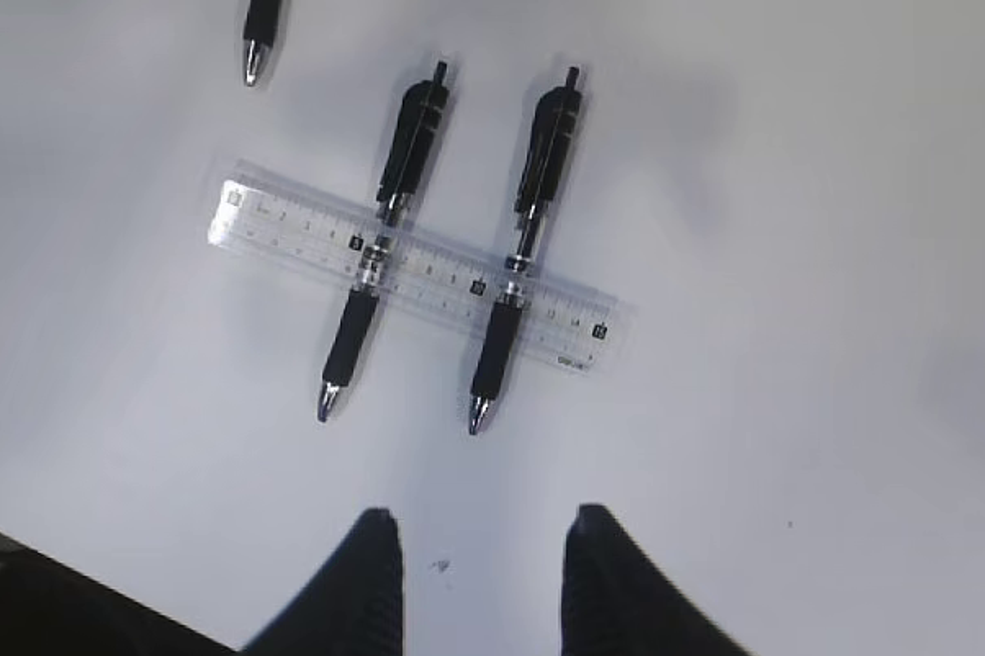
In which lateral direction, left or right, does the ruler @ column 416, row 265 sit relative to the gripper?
left

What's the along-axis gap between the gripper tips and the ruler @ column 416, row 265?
7.9 in

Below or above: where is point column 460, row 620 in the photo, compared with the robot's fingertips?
below

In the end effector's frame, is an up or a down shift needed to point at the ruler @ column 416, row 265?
down

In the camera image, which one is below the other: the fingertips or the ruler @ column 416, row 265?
the fingertips

